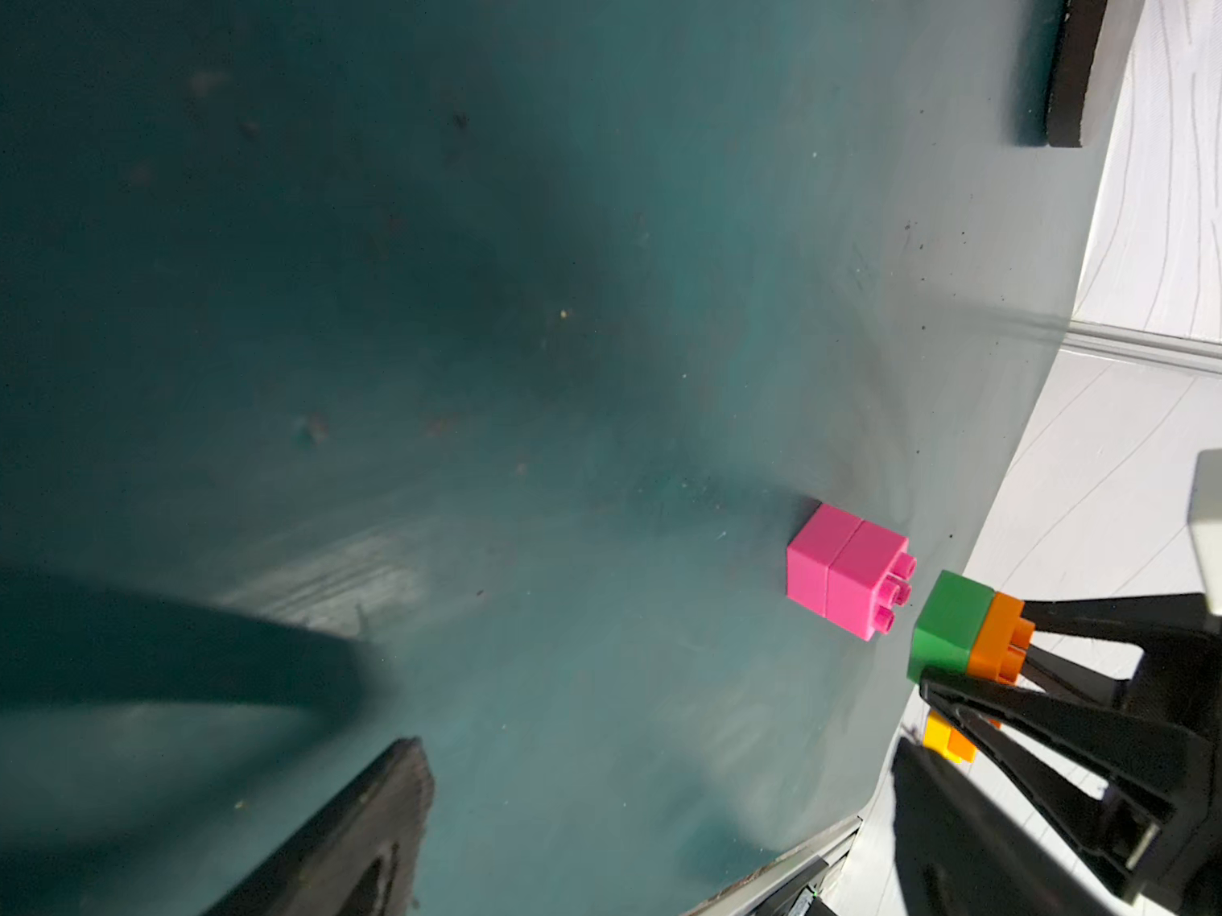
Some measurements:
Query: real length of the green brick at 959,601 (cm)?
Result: 3.4 centimetres
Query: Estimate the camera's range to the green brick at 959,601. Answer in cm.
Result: 20.3 centimetres
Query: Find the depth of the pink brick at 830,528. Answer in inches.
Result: 8.6 inches
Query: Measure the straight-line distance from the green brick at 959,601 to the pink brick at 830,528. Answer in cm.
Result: 5.2 centimetres
